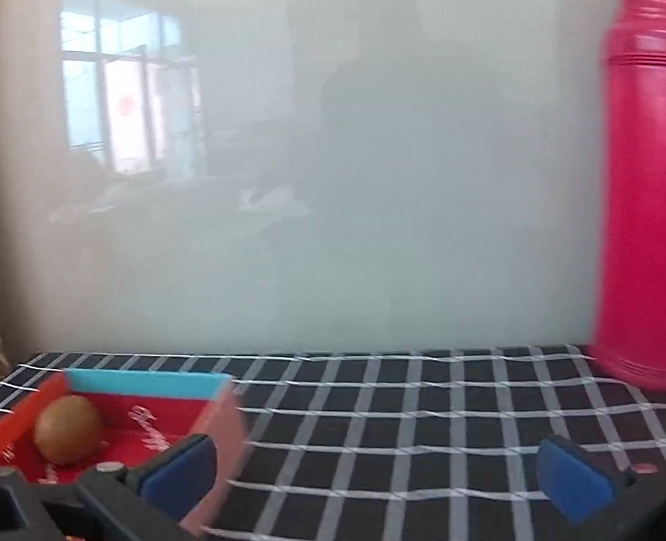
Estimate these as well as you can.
Question: Which has the larger depth value, the surface at [417, 226] or the surface at [87, 524]?
Answer: surface at [417, 226]

Question: depth from camera for the surface at [325, 292]
I need it in centimeters. Just the number.
Answer: 52.3

Question: What is the depth value of the surface at [131, 361], in centimeters? Just the number.
Answer: 52.6

